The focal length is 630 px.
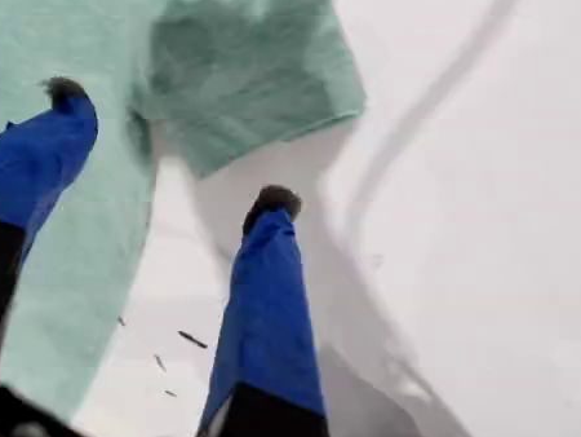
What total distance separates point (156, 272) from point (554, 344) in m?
0.167

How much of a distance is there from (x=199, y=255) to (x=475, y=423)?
13.6cm

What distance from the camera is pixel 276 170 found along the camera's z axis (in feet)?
0.842

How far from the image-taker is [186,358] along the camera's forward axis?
29.6 centimetres

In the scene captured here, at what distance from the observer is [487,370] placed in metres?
0.260

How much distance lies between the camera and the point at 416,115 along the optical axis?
23.4 centimetres

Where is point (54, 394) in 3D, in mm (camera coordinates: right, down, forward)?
(-127, 95, 332)

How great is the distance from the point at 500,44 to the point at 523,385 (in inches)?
5.19

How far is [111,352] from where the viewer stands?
308 mm

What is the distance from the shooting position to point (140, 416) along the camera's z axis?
0.315 metres

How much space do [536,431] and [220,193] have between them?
16.1 cm

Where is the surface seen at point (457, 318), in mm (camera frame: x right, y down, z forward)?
(66, 40, 256)

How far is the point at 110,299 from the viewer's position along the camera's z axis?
298mm

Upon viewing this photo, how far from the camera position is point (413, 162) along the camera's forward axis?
9.48 inches

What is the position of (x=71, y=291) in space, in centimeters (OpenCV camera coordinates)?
(-10.7, 3.6, 30.2)

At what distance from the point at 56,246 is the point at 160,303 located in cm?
5.6

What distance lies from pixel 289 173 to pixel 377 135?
3.8 cm

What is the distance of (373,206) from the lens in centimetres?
25.1
